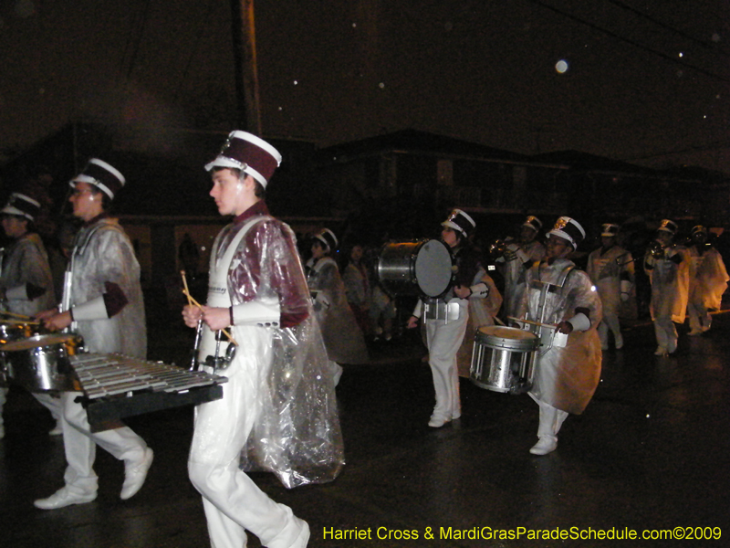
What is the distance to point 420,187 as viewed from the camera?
2927 centimetres

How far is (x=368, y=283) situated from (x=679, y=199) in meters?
37.5

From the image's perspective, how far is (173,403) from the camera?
2600 millimetres

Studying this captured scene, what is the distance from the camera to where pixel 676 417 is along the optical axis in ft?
21.0

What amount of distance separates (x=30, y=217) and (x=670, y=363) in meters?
8.36

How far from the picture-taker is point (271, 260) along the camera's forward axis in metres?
2.99

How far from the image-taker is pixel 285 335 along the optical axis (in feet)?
10.3

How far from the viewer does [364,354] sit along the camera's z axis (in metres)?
7.89

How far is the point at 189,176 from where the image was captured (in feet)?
87.9

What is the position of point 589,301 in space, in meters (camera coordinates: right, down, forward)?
(1.79, 0.22, 5.29)

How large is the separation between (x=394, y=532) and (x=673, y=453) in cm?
272

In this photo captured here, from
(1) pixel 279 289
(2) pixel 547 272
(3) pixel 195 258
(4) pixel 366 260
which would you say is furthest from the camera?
(3) pixel 195 258

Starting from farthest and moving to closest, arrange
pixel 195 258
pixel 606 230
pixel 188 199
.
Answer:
pixel 188 199
pixel 195 258
pixel 606 230

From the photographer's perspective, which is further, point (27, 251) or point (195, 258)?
point (195, 258)

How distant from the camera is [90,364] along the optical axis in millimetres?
3104

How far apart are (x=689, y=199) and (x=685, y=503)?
44.8 m

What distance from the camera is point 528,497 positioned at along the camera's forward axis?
173 inches

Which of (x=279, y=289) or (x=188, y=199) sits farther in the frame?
(x=188, y=199)

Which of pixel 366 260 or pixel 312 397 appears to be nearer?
pixel 312 397

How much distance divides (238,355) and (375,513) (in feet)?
5.62

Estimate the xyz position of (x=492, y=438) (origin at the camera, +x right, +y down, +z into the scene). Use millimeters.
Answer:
(1102, 1426, 5730)

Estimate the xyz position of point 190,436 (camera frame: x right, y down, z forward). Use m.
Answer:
(-1.54, 1.43, 5.83)

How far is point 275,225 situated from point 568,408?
3292 mm
